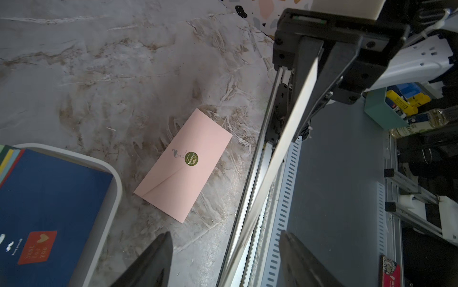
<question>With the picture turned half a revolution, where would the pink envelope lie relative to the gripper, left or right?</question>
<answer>right</answer>
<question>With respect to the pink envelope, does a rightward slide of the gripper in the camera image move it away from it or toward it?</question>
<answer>away from it</answer>
